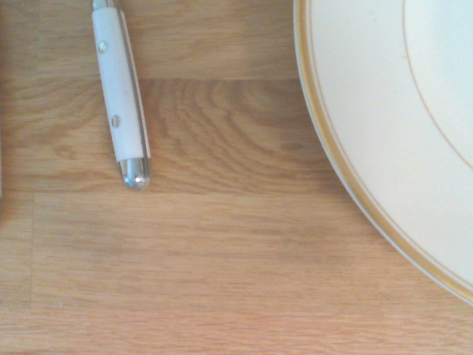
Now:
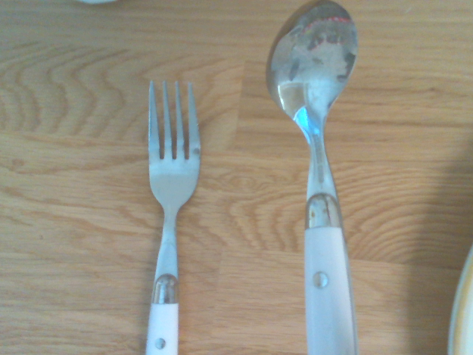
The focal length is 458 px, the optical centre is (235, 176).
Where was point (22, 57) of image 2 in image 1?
out of view
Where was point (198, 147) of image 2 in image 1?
out of view
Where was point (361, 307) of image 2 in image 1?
[204, 23]
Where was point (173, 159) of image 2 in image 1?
out of view
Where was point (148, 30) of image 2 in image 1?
out of view
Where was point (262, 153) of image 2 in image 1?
out of view
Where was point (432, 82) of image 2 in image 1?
out of view
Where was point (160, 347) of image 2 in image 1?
out of view
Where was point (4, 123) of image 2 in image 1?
out of view
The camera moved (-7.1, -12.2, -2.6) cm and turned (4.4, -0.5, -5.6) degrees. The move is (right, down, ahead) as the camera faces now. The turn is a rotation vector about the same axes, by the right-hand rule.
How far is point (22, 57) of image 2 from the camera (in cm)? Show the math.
In image 1: out of view, so can't triangulate
Depth by eye ≈ 26.1 cm
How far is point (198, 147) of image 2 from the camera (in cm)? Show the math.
In image 1: out of view, so can't triangulate
Depth by eye ≈ 24.6 cm
